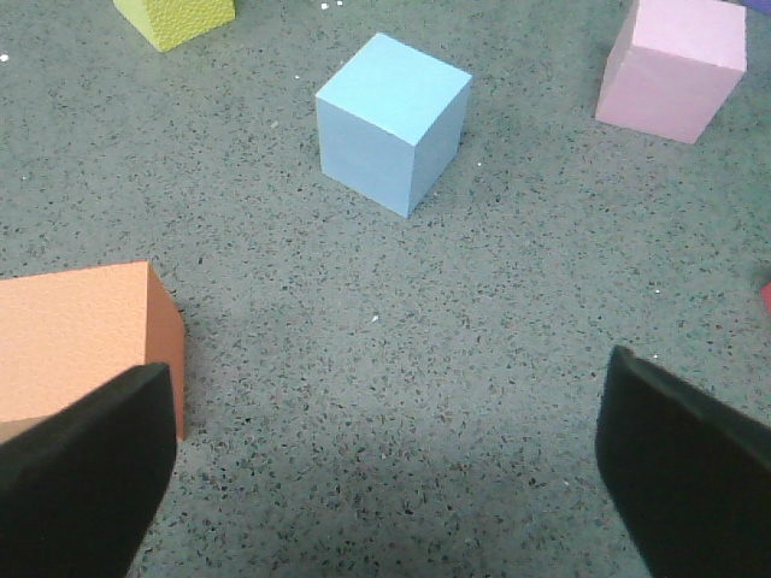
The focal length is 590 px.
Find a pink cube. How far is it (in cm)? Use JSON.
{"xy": [678, 57], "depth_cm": 32.7}
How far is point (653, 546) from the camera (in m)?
0.084
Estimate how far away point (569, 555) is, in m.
0.248
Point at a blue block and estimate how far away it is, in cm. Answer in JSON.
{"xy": [392, 108], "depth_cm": 29.6}
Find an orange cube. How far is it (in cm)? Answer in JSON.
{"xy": [76, 328], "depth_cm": 22.7}
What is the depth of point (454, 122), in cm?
32.2
